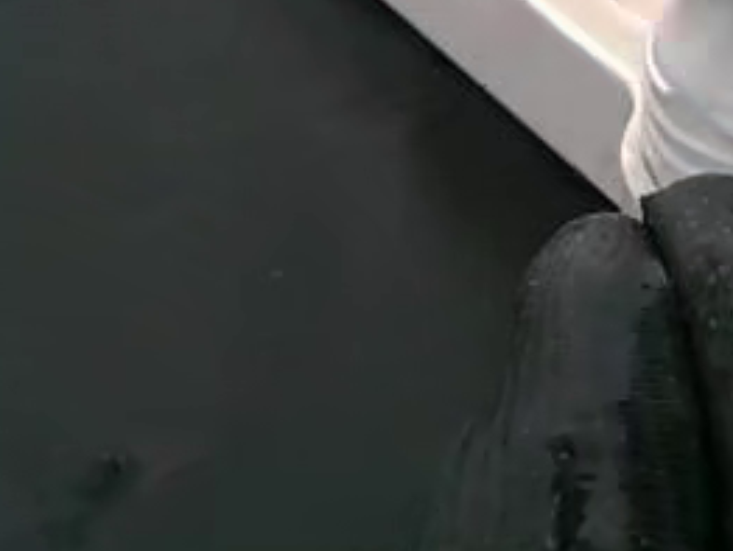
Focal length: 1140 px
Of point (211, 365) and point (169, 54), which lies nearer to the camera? point (211, 365)
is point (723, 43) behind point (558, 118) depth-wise no
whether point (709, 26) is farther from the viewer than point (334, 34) no
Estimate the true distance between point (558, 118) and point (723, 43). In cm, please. about 7.5 cm
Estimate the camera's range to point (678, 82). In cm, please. about 16.7 cm
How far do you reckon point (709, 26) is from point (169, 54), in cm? about 17.2 cm
